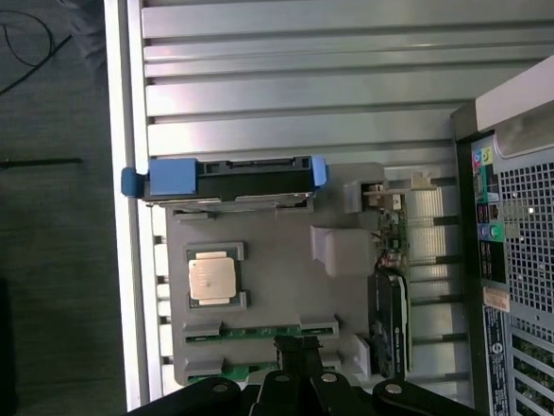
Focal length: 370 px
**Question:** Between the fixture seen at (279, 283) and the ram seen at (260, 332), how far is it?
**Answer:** About 0.049 m.

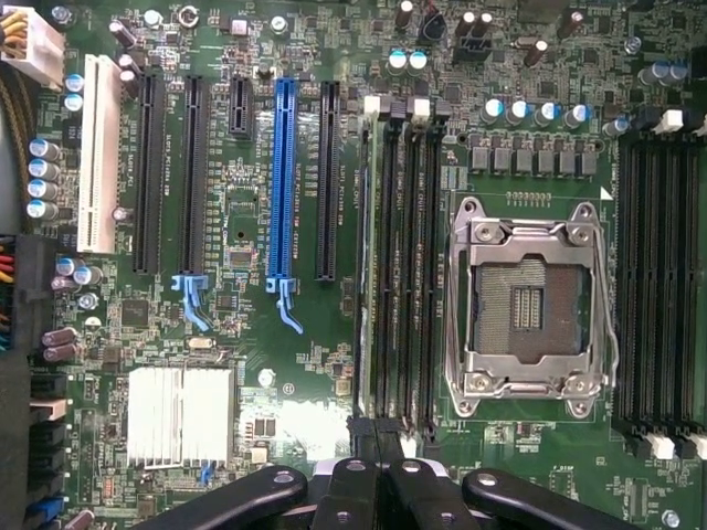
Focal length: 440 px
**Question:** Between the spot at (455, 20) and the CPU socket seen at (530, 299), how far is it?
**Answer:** About 0.138 m.

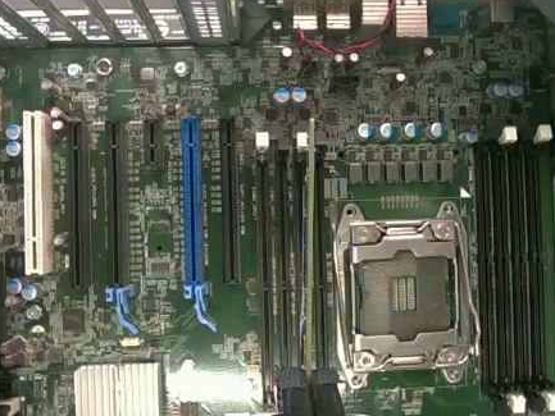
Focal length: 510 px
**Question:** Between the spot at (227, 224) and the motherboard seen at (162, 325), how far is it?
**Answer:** About 0.066 m.

